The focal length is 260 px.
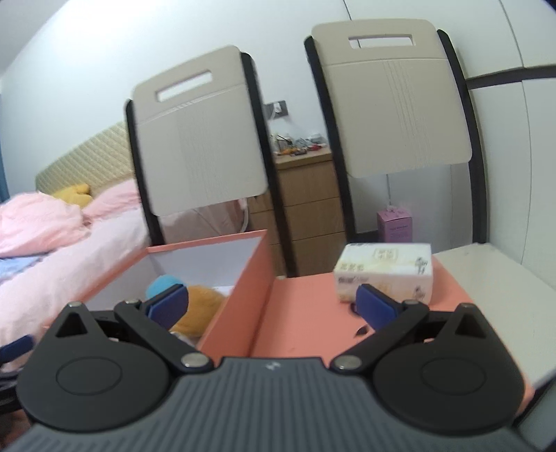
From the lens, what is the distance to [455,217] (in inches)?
24.44

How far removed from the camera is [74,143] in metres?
1.460

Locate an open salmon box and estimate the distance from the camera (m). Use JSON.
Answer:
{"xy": [240, 299], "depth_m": 0.310}

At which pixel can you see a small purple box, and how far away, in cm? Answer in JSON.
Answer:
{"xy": [394, 226], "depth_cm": 108.3}

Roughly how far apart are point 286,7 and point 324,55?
110.3cm

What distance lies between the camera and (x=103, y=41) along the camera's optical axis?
1218 mm

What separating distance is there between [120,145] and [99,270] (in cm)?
121.0

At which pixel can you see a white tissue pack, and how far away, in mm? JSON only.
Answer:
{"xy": [386, 275], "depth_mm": 303}

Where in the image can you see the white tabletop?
(493, 289)

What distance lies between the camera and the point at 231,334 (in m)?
0.265

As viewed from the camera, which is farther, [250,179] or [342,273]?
[250,179]

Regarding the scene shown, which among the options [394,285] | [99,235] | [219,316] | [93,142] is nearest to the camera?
[219,316]

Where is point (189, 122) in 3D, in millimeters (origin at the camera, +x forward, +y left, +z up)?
(514, 176, 221)

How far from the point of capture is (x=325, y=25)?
0.409m

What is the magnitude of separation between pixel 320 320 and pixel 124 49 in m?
1.903

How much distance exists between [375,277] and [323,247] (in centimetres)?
74.3

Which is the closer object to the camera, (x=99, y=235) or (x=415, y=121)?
(x=415, y=121)

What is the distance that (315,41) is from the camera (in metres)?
0.421

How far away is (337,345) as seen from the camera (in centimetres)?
27.8

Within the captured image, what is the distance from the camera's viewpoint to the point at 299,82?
4.027ft

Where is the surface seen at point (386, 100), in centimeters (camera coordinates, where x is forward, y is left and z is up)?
(42.7, -22.5, 24.1)

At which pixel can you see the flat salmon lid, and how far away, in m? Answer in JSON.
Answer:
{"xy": [306, 323], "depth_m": 0.333}
